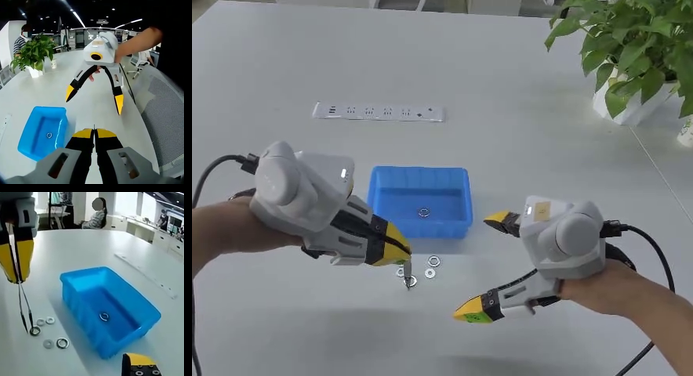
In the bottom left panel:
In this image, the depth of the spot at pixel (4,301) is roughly 222 mm.
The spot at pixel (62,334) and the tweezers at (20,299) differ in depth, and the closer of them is the spot at pixel (62,334).
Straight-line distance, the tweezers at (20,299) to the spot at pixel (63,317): 98 mm.
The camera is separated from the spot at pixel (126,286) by 265 mm.
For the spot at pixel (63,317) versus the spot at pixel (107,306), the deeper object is the spot at pixel (107,306).
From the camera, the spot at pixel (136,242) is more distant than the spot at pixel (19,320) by 673 mm.
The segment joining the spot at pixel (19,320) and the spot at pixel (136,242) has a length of 883 mm.
